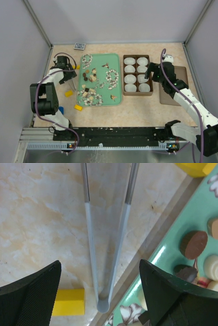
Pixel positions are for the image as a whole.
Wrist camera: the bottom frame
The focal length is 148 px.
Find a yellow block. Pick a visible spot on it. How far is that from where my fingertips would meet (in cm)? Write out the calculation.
Where the fingertips would meet: at (100, 263), depth ≈ 14.9 cm
Yellow block: at (69, 302), depth ≈ 18.8 cm
Ahead = object depth - fingertip depth = 18.8 - 14.9 = 3.9 cm
Right of the fingertips ≈ -3.9 cm
Down from the fingertips ≈ 5.5 cm
Distance = √(ahead² + right² + down²) = √(3.9² + (-3.9)² + 5.5²) = 7.8 cm
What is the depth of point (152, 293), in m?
0.11
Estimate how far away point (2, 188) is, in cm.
16.5
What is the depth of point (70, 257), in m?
0.20
